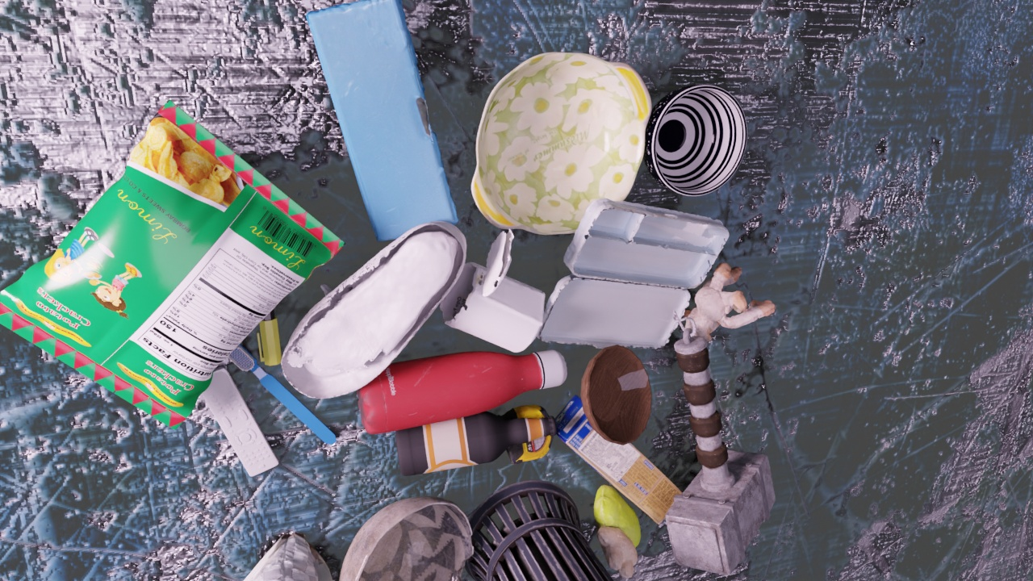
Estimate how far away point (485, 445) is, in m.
0.820
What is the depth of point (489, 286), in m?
0.748
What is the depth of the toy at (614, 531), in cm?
95.7
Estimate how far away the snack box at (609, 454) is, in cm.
95.1
